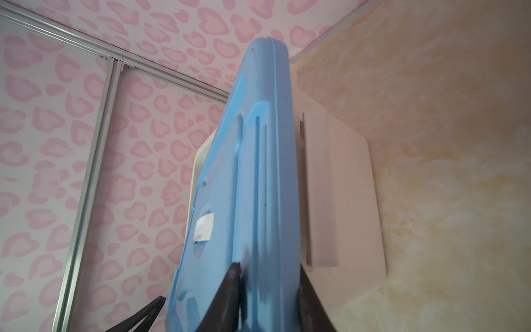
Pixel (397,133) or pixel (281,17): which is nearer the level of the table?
pixel (397,133)
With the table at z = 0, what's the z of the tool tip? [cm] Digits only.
19.8
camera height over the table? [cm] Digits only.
25.3
